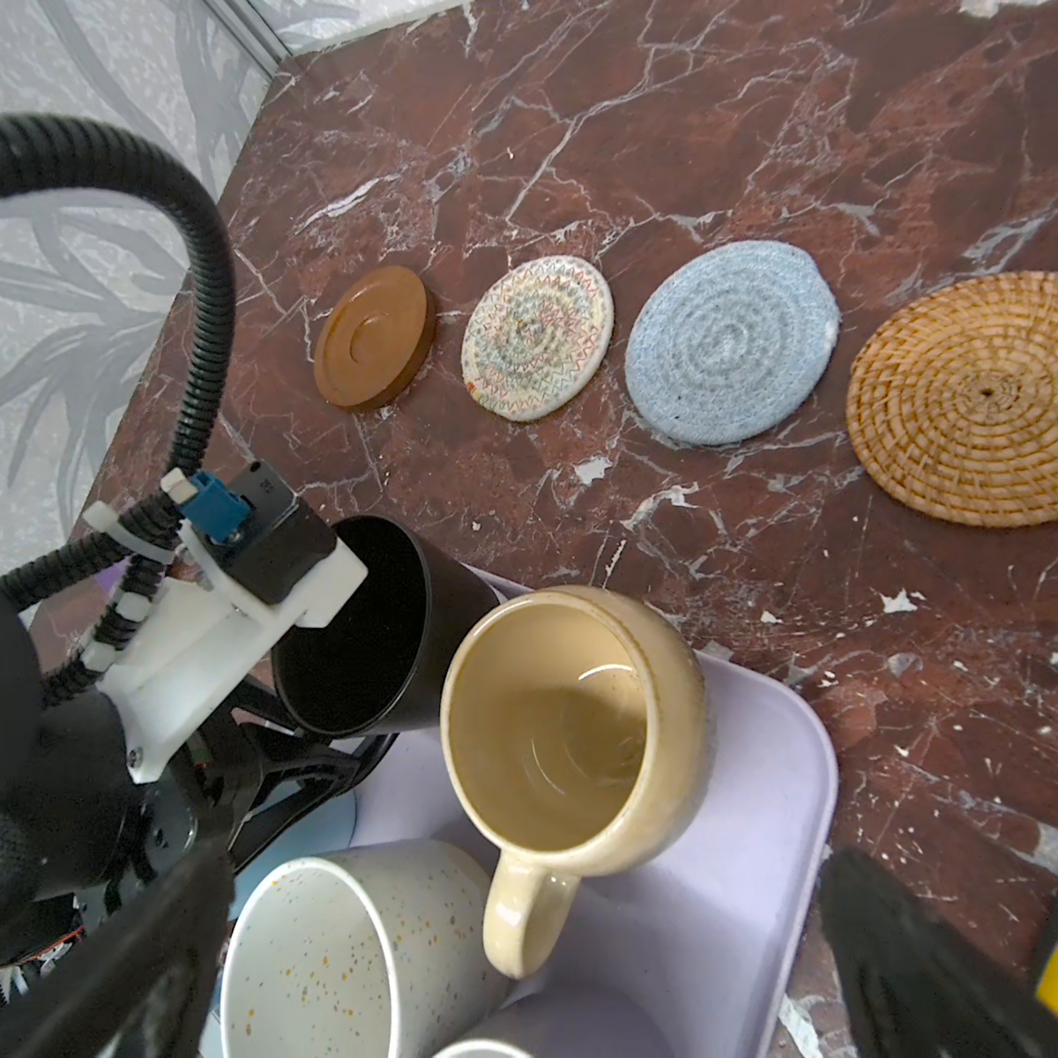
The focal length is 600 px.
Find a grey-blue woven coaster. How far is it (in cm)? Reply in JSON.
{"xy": [735, 332], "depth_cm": 30.7}
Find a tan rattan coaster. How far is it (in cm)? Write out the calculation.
Position in the image: (1011, 383)
Opposite edges: (987, 277), (1036, 523)
Size in pixels = √((1036 - 987)² + (523 - 277)²) = 251 px
True size ≈ 10.4 cm
Depth = focal length × true size / size in pixels = 600 × 10.4 / 251 = 24.9 cm
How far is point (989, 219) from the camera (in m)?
0.270
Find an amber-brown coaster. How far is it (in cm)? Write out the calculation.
Position in the image: (376, 336)
Opposite edges: (337, 405), (414, 273)
Size in pixels = √((414 - 337)² + (405 - 273)²) = 153 px
True size ≈ 10.7 cm
Depth = focal length × true size / size in pixels = 600 × 10.7 / 153 = 42.0 cm
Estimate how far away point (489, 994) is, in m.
0.247
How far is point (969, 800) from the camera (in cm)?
21.8
